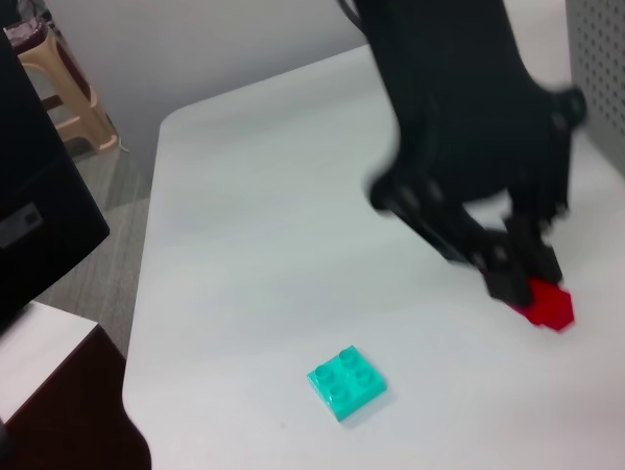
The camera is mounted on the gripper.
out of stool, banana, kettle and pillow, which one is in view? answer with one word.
stool

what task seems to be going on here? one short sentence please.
the gripper seems to be moving a small red object over the table.

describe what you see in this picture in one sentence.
a blurry black gripper holds something red over a white table where a teal toy brick with studs is lying, with a beige plastic stool in the background.

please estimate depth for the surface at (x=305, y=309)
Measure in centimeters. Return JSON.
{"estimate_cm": 39.4}

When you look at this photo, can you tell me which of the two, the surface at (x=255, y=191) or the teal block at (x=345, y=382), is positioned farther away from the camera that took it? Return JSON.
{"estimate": "surface at (x=255, y=191)"}

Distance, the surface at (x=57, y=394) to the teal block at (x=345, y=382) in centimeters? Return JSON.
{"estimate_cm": 53.4}

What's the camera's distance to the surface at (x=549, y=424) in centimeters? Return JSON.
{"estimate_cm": 29.0}

